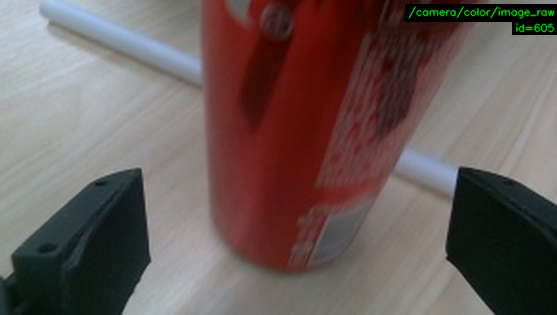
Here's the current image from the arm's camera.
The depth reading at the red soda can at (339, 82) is 2.9 inches.
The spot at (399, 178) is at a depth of 6.8 inches.
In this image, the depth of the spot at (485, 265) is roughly 3.4 inches.
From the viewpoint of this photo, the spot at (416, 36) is 2.7 inches away.
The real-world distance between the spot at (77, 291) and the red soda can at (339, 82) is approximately 2.2 inches.
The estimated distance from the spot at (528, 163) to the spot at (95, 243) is 7.3 inches.
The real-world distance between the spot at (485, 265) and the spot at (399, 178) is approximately 3.4 inches.
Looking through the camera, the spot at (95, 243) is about 2.8 inches away.
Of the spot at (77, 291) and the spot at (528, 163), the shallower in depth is the spot at (77, 291).
